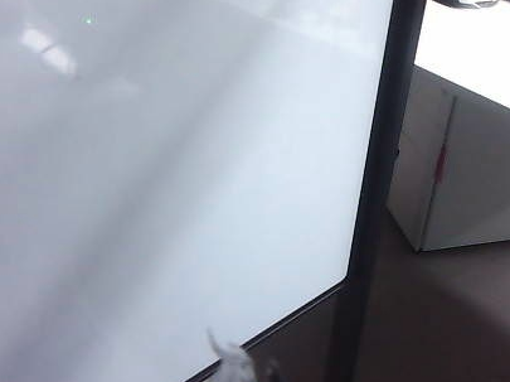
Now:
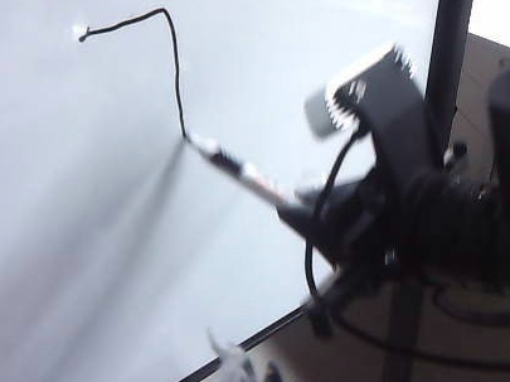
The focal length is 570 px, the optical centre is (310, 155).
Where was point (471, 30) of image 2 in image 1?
[417, 62]
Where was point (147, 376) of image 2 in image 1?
out of view
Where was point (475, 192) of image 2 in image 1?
moved
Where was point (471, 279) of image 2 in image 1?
moved
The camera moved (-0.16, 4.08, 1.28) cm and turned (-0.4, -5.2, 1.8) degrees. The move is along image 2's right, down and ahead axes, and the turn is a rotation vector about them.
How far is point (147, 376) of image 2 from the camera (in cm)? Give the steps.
Match in image 1: out of view, so can't triangulate
Depth ≈ 51.2 cm
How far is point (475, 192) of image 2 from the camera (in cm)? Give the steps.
Match in image 1: it moved, so can't triangulate
Depth ≈ 29.2 cm
